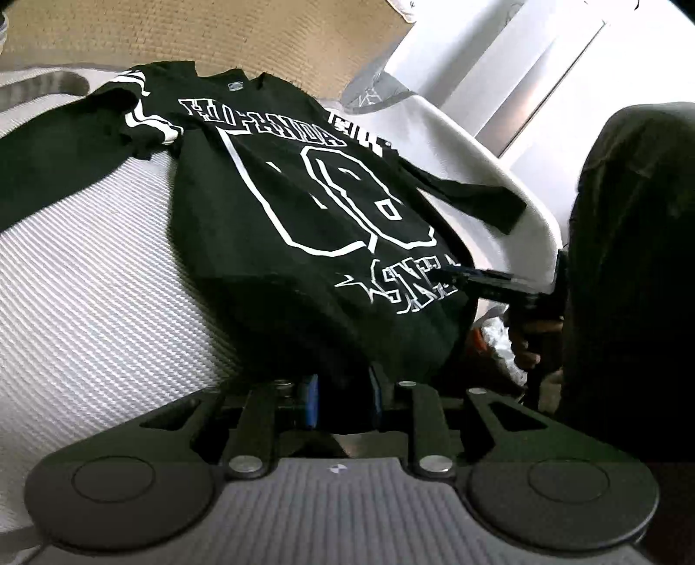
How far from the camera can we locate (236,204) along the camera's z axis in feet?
0.90

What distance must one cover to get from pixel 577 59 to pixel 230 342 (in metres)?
1.42

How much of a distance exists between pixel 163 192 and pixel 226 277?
0.390 ft

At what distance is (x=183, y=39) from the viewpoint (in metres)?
0.39

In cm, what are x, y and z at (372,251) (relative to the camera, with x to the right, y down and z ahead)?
(2.6, -4.7, 34.5)

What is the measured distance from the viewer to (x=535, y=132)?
1.03 metres

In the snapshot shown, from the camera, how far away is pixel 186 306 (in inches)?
7.75

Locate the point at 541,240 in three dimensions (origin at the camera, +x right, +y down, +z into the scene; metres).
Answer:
(0.401, -0.115, 0.587)

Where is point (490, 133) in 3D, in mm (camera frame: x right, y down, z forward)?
(526, -600, 1016)

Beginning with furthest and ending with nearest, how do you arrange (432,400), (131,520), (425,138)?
(425,138) → (432,400) → (131,520)

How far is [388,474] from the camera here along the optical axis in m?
0.06

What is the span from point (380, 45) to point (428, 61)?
0.50 meters

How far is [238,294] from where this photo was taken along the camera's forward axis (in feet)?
0.67

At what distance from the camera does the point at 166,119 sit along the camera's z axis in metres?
0.29

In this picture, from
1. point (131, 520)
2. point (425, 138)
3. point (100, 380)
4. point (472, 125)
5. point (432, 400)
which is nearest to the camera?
point (131, 520)

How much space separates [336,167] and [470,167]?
0.41 meters

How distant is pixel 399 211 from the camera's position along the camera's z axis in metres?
0.47

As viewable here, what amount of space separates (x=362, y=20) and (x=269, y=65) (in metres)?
0.28

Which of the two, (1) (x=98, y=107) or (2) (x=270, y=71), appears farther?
(2) (x=270, y=71)

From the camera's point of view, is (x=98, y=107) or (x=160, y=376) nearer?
(x=160, y=376)

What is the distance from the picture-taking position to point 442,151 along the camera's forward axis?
28.41 inches

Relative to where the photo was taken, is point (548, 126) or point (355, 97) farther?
point (548, 126)

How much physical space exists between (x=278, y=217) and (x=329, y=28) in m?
0.60
